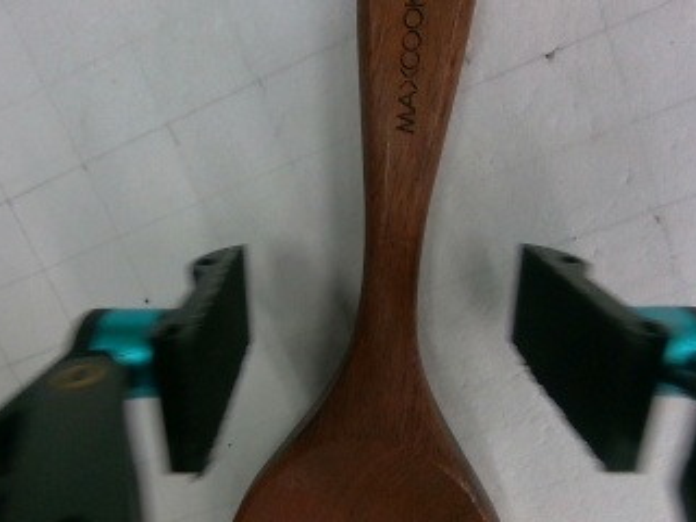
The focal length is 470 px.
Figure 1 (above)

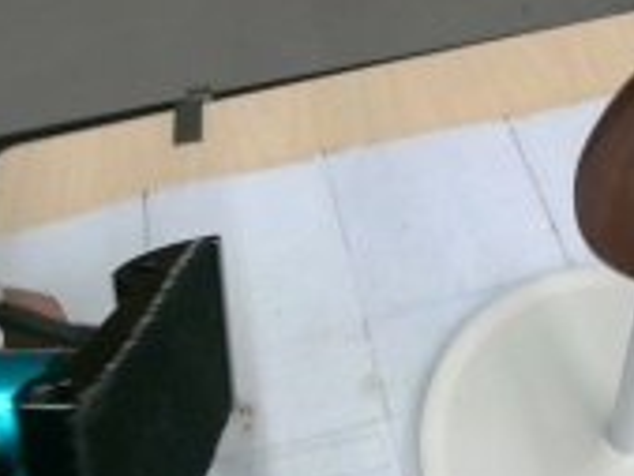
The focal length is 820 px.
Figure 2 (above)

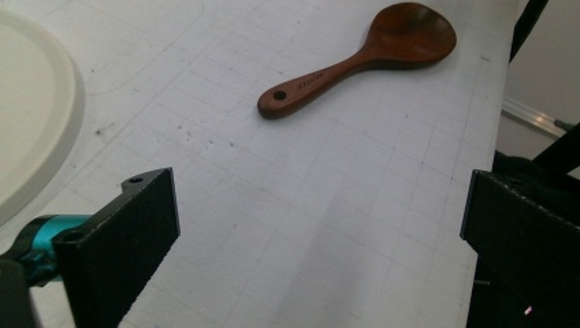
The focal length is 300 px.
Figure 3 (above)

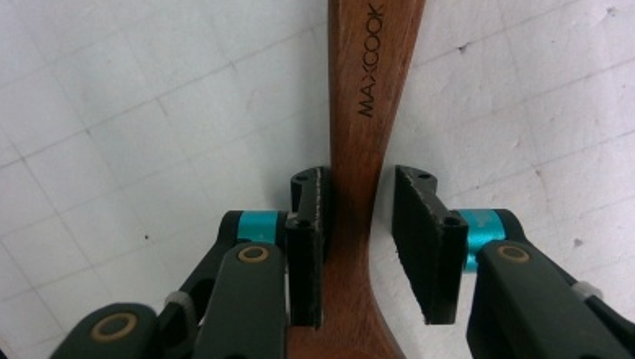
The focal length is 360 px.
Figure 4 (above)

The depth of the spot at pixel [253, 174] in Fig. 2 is 55.5 centimeters.
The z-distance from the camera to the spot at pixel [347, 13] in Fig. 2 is 161.1 centimeters.
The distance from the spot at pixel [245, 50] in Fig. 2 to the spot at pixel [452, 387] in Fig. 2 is 126.4 centimeters.
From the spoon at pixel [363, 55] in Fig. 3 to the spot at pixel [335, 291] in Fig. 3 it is 18.5 centimeters.
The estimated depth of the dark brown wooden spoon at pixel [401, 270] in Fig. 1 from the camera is 9.9 centimeters.
